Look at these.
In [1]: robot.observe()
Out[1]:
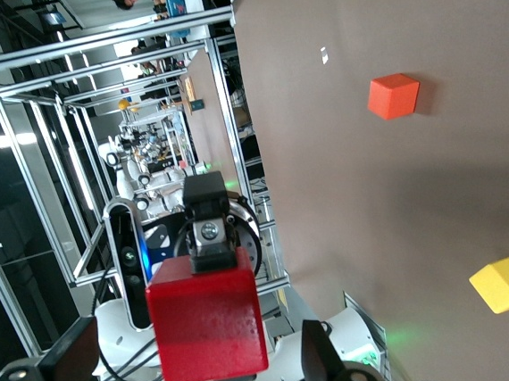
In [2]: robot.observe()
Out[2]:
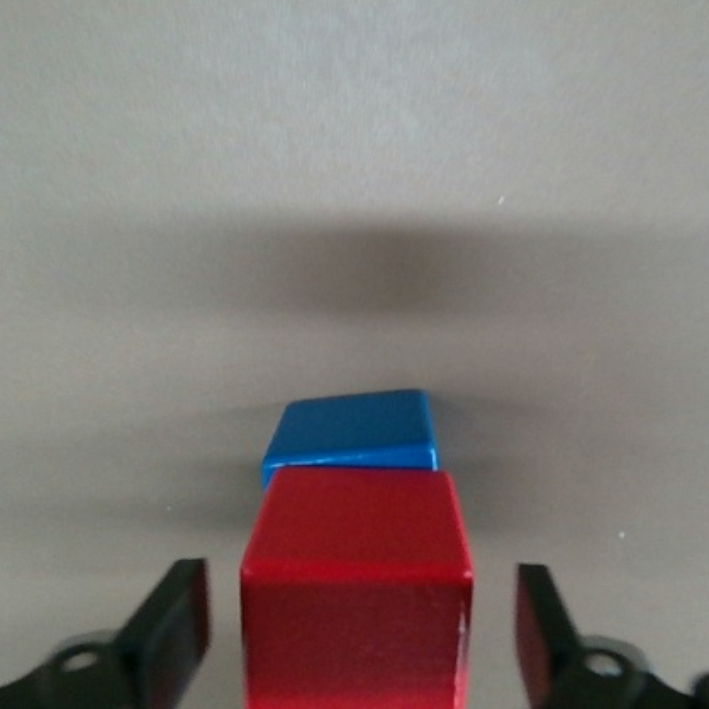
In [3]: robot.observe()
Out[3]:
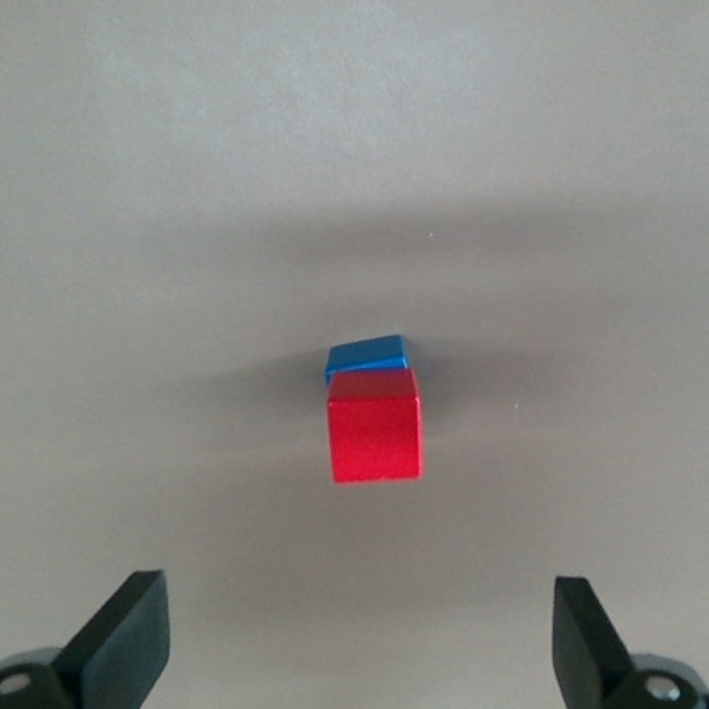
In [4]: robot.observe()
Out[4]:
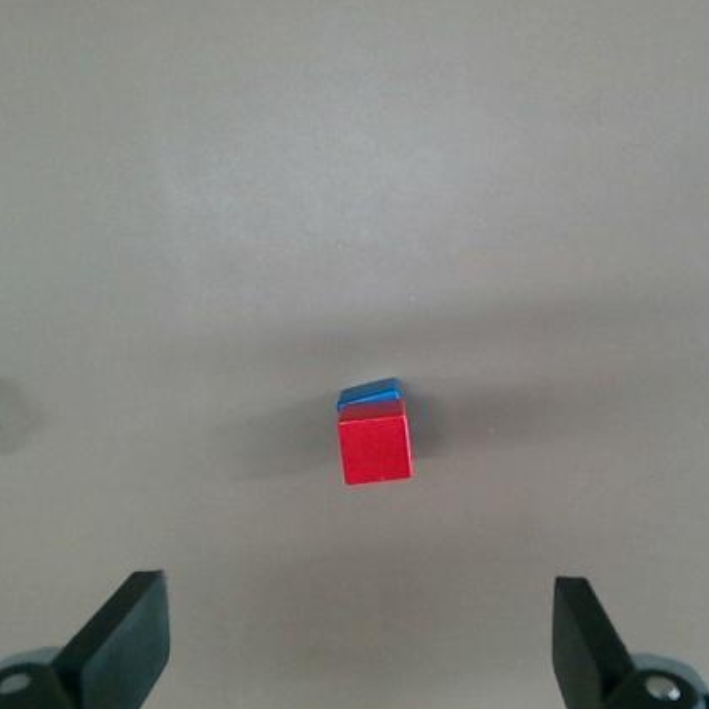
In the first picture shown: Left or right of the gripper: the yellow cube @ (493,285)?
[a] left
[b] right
[b]
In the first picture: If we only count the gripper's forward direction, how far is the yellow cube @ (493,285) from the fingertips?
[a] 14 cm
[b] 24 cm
[b]
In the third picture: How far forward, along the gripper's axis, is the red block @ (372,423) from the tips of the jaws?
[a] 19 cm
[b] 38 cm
[a]
